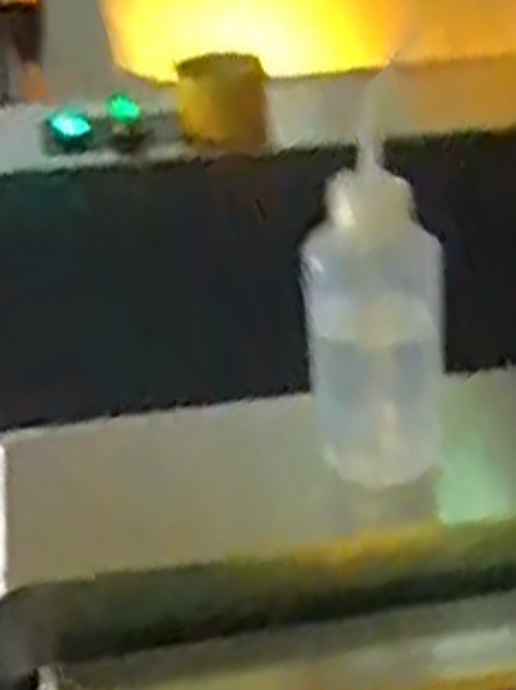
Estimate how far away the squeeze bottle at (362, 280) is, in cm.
81.1
